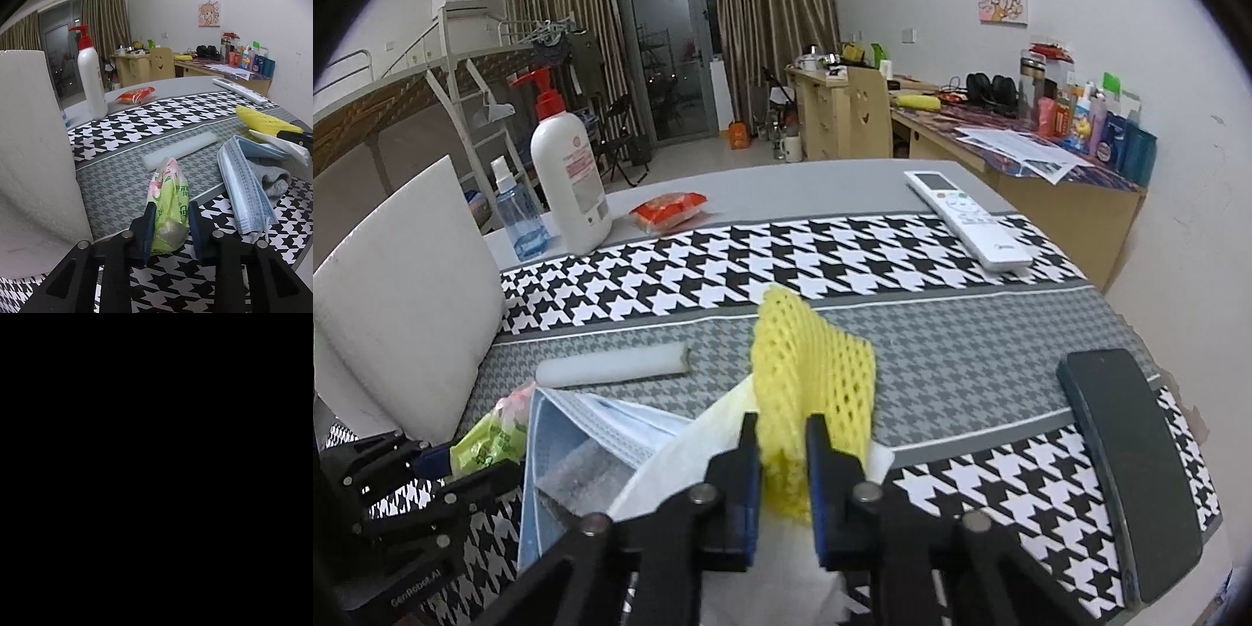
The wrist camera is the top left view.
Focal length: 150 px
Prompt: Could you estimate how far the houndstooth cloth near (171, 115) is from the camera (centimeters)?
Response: I'd estimate 26.3 cm.

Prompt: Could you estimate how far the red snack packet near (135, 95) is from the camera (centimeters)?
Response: That's 30.1 cm.

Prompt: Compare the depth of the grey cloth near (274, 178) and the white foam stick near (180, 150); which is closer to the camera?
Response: It's the grey cloth.

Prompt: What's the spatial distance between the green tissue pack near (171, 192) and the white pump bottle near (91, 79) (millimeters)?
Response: Somewhere around 235 mm.

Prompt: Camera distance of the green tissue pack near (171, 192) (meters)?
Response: Maybe 0.107 m.

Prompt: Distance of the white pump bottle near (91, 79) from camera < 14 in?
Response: Yes

